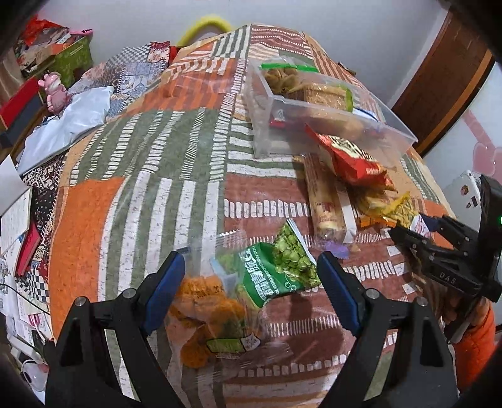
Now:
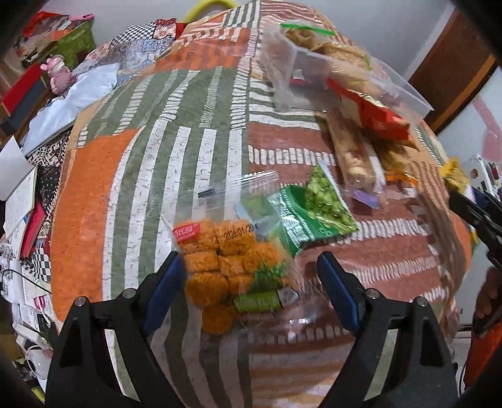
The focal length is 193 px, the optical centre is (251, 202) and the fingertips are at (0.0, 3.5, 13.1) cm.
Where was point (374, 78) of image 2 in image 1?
[359, 111]
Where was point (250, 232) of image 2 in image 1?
[221, 287]
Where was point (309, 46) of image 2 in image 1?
[291, 85]
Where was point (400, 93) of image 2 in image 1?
[384, 128]
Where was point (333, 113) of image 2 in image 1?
[310, 160]
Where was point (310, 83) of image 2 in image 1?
[292, 123]
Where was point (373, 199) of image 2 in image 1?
[343, 249]
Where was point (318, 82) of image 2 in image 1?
[299, 123]
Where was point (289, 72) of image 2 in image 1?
[267, 119]
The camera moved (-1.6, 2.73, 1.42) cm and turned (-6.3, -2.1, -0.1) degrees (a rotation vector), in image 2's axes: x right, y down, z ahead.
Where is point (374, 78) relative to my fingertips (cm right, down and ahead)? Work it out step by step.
In image 1: (359, 111)
Lens distortion: too large to triangulate
Depth ≈ 15.3 cm
Right of the camera ≈ 14.1 cm
Down from the camera ≈ -14.2 cm
Offset = (right, down, depth) - fingertips = (14.1, -14.2, 15.3) - (0.0, 3.5, 13.1) = (14.1, -17.7, 2.2) cm
Would closing now pinch that exact spot? no
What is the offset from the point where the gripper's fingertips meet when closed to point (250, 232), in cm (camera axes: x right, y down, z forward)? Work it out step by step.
In image 1: (221, 287)
Lens distortion: too large to triangulate
Depth ≈ 10.8 cm
Right of the camera = (x - centre x) * depth / focal length = (250 - 251) * 10.8 / 193 = -0.1 cm
Down from the camera = (y - centre y) * depth / focal length = (232 - 202) * 10.8 / 193 = 1.7 cm
Offset = (right, down, depth) - fingertips = (-0.1, 1.7, 10.8) - (0.0, 3.5, 13.1) = (-0.1, -1.8, -2.3) cm
Would closing now pinch that exact spot? no
